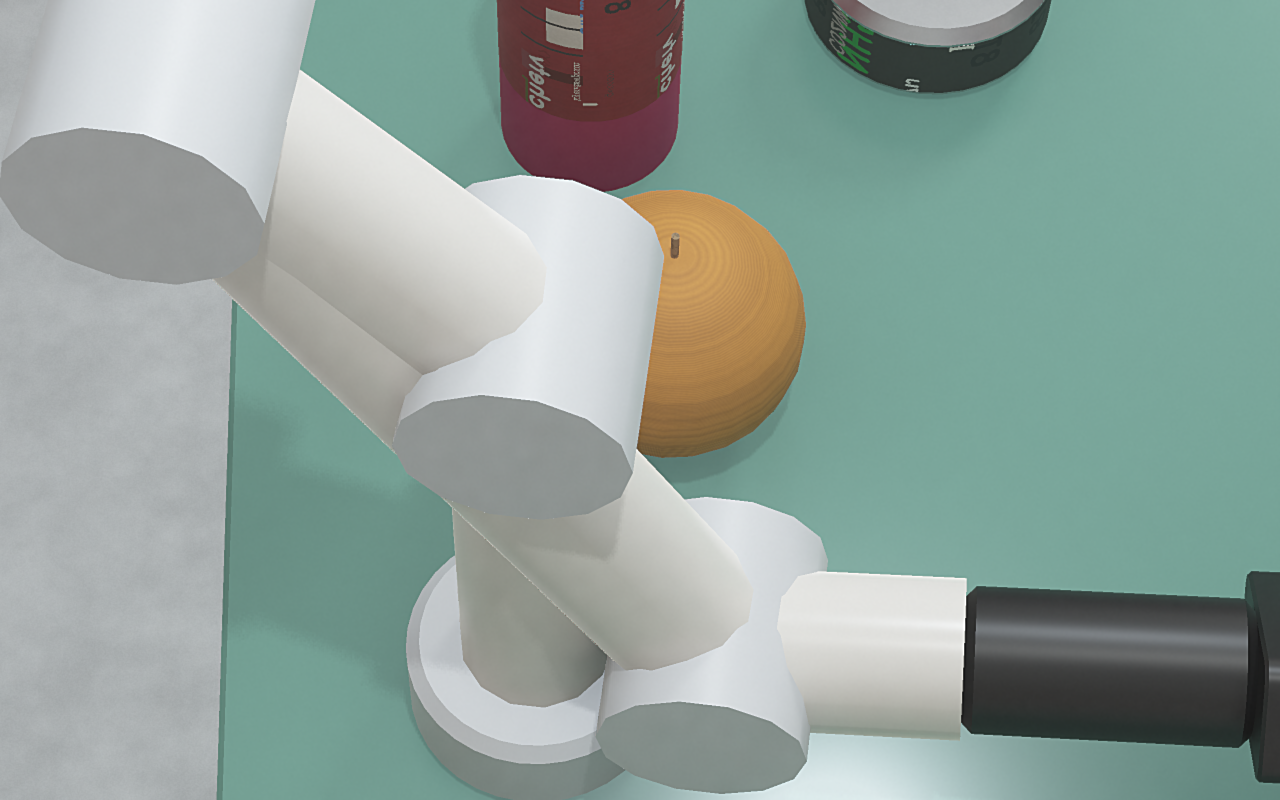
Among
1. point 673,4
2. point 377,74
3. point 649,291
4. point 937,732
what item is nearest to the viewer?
point 649,291

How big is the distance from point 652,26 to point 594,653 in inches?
8.14

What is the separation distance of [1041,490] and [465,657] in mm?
199

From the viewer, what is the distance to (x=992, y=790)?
901 mm

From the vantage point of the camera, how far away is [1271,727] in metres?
0.803

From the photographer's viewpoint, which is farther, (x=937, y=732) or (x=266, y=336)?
(x=266, y=336)

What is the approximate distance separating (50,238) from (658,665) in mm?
227

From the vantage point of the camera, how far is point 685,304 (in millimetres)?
899

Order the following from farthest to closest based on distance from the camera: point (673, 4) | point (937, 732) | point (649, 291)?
point (673, 4)
point (937, 732)
point (649, 291)

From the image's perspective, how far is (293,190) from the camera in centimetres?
67.6

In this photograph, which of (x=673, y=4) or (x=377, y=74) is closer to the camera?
(x=673, y=4)

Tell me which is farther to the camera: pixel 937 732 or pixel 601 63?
pixel 601 63

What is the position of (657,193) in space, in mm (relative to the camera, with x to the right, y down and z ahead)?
(5, -63, 930)

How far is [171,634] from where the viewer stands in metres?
1.681

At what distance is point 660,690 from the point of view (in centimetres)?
81.7

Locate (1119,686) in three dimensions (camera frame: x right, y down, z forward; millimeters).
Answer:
(130, 78, 821)

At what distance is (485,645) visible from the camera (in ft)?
2.791

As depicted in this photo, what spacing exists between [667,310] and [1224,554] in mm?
195

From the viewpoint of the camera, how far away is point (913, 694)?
82.7cm

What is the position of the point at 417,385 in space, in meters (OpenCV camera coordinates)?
(-0.053, -0.003, 0.724)

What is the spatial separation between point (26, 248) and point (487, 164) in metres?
0.857

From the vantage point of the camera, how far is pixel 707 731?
827 mm

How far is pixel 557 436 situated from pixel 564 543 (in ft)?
0.202
